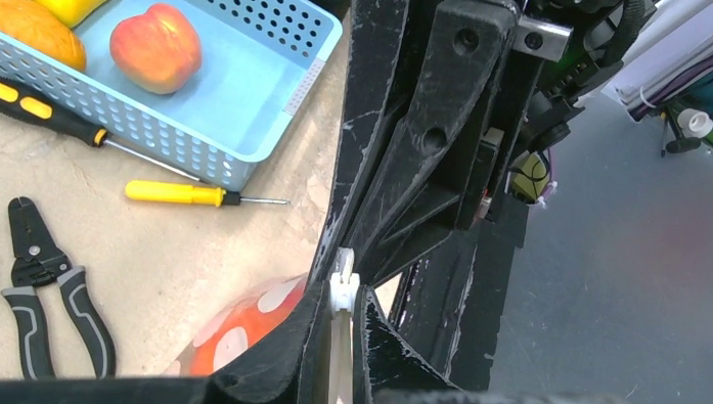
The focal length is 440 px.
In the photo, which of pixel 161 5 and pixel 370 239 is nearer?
pixel 370 239

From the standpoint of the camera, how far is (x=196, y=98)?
0.47 m

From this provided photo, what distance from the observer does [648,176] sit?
68.8 cm

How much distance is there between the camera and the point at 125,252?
38.2 centimetres

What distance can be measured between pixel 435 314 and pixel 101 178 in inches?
13.63

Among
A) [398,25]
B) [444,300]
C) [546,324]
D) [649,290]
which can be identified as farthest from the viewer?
[649,290]

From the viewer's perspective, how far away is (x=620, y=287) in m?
0.56

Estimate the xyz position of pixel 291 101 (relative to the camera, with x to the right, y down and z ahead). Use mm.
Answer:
(-59, -90, 406)

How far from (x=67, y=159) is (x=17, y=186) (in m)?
0.04

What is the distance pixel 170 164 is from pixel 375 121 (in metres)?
0.33

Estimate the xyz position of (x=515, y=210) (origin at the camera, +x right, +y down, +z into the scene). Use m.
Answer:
(0.201, 0.011, 0.555)

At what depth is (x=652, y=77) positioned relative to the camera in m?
0.72

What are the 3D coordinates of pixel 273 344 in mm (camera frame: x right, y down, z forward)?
(-17, 30, 91)

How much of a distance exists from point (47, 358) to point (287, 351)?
1.092ft

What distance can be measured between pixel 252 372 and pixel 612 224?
65.6 centimetres

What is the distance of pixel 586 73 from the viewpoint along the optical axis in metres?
0.27

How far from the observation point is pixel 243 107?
0.48 metres

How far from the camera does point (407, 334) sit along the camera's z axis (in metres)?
0.44

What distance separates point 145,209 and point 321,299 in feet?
1.10

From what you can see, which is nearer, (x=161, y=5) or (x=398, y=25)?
(x=398, y=25)

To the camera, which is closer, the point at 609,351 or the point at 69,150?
the point at 69,150

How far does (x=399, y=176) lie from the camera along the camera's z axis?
15.3 centimetres

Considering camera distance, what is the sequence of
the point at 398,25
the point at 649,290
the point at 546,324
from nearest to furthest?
the point at 398,25 < the point at 546,324 < the point at 649,290
